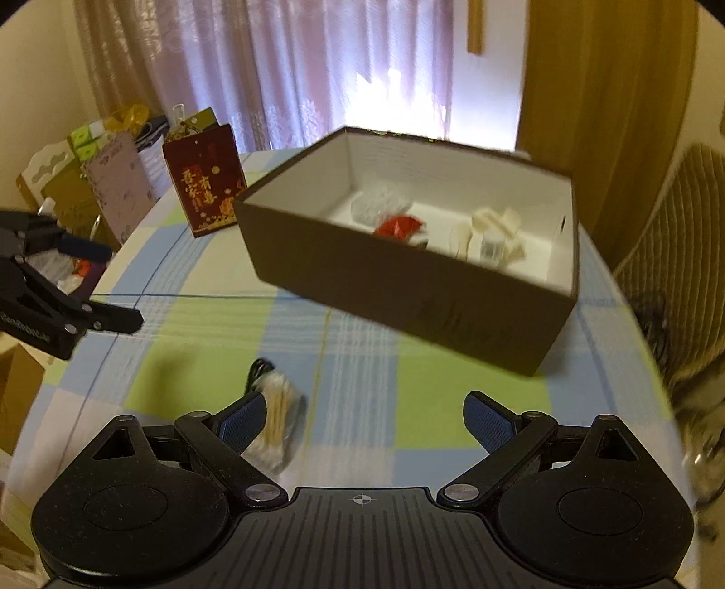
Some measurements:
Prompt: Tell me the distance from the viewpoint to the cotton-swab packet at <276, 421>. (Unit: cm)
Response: 25.8

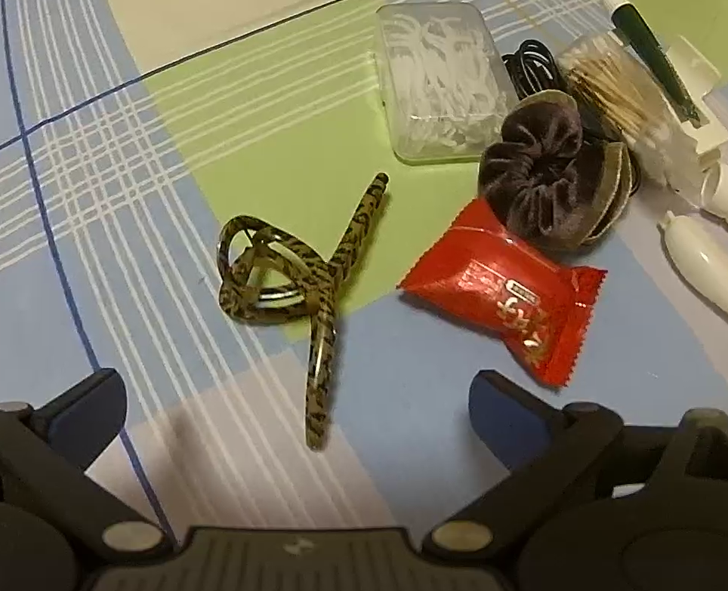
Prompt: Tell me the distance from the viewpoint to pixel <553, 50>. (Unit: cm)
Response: 28.7

